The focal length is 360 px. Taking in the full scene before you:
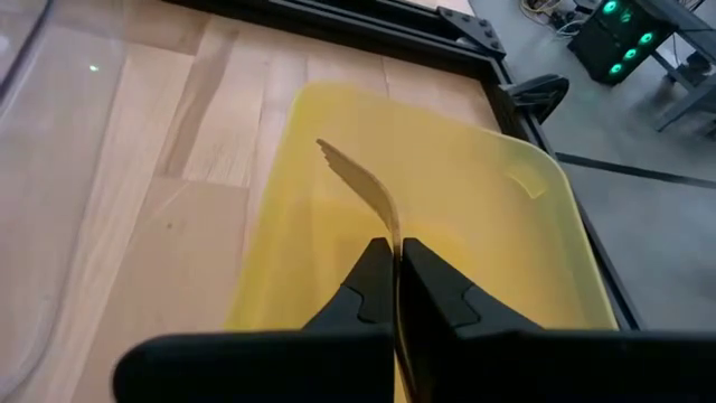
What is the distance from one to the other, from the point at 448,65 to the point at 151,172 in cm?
26.3

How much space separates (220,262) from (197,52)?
0.161m

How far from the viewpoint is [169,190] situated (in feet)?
0.592

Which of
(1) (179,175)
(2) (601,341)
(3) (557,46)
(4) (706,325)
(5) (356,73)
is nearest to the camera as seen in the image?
(2) (601,341)

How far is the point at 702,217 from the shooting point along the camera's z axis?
1905mm

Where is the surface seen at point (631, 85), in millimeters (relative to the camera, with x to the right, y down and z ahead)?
(2154, -886, 2797)

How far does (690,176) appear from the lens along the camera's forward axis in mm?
2159

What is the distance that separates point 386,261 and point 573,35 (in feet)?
12.286

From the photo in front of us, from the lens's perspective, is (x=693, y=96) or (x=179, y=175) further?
(x=693, y=96)

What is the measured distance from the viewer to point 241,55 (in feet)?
0.858

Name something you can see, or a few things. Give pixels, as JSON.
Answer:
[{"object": "fork", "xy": [360, 184]}]

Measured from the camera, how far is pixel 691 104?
238.6 centimetres

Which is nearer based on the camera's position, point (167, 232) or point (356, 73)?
point (167, 232)

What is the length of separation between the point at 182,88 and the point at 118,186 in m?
0.081

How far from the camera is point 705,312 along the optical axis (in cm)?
146.9

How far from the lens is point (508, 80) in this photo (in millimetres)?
321

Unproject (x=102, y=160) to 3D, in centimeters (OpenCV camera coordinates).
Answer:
(-12.6, -1.9, 17.9)

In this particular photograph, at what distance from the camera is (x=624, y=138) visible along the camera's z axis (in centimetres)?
221.4
